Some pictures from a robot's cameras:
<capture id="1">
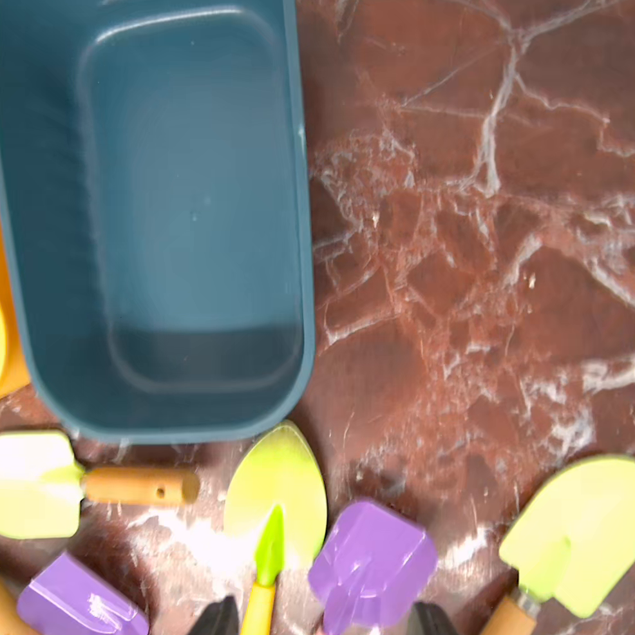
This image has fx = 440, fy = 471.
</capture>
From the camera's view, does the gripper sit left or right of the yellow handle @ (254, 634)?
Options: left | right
right

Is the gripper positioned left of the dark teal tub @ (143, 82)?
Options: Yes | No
No

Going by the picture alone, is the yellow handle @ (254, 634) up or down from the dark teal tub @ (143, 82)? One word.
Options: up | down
down

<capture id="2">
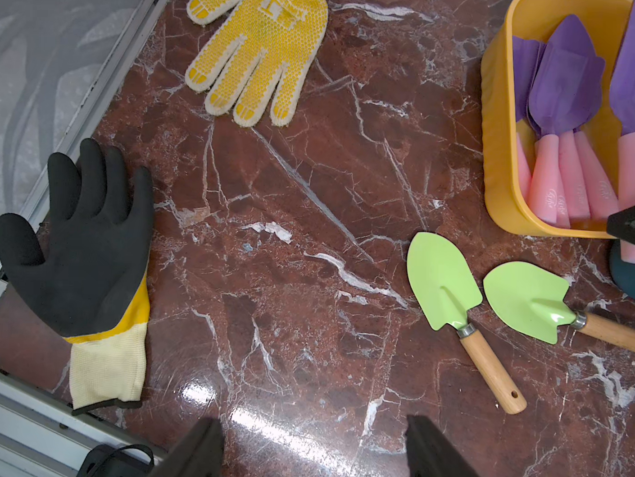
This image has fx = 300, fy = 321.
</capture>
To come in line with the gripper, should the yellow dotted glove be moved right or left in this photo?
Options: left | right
right

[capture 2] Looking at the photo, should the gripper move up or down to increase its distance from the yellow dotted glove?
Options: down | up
down

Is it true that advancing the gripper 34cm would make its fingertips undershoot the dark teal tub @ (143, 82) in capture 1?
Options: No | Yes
No

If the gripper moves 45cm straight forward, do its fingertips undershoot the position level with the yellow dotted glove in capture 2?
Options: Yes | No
No

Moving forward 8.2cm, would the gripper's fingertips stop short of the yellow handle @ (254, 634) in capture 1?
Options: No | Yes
Yes

